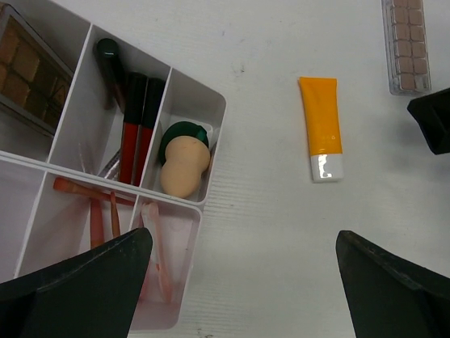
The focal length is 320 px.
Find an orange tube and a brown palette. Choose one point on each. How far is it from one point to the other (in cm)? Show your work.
Orange tube: at (321, 129), depth: about 33.3 cm
Brown palette: at (28, 65), depth: about 21.1 cm
Gap in the image plane: about 22.4 cm
Depth gap = 33.3 - 21.1 = 12.2 cm
Straight-line distance = sqrt(gap in the image plane^2 + depth gap^2) = sqrt(22.4^2 + 12.2^2) = 25.5 cm
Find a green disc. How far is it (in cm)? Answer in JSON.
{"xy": [192, 132], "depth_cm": 28.0}
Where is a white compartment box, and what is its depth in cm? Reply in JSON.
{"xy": [207, 101], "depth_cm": 26.7}
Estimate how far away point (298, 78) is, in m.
0.350
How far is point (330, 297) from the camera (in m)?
0.339
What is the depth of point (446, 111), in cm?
29.1
